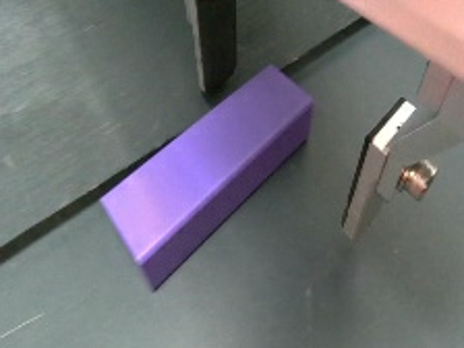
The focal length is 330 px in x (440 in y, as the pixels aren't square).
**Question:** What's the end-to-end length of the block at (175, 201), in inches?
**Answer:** 4.0 inches.

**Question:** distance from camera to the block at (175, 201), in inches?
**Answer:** 5.3 inches.

